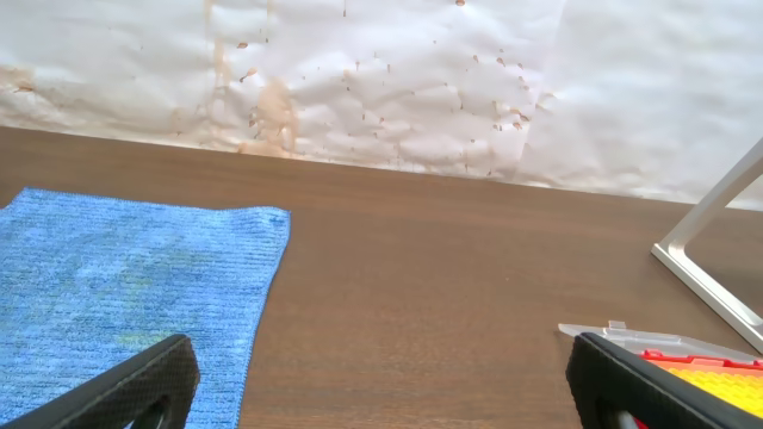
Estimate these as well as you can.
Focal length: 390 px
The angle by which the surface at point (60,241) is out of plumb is 90°.
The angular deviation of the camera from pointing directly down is 60°.
